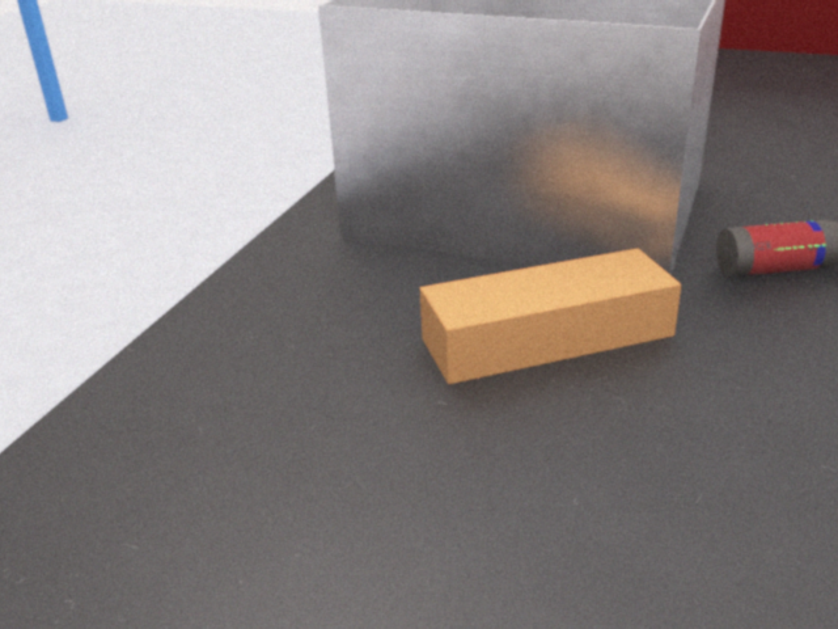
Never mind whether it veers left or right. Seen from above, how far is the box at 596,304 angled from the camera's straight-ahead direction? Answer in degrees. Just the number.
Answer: 75
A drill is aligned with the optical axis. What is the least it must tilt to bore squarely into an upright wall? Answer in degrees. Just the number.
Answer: 31
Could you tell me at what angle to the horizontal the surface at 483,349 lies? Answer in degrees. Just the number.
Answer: 90
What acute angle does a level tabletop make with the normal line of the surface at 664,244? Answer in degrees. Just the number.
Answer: 0
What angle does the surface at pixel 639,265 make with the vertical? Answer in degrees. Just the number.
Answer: 90
